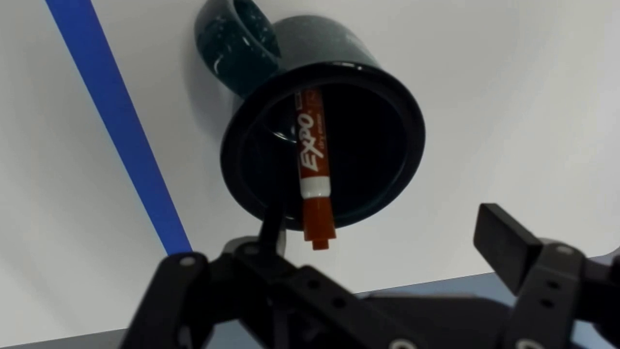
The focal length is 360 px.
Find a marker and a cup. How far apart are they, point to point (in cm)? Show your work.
Marker: pixel (314, 145), depth ≈ 19.4 cm
Cup: pixel (319, 41), depth ≈ 17.5 cm
Difference across the image ≈ 4.9 cm
Depth difference = 19.4 - 17.5 = 1.9 cm
Straight-line distance = √(difference across the image² + depth difference²) = √(4.9² + 1.9²) = 5.3 cm
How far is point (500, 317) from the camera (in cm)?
8.9
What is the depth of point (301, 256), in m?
0.369
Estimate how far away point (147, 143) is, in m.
0.267
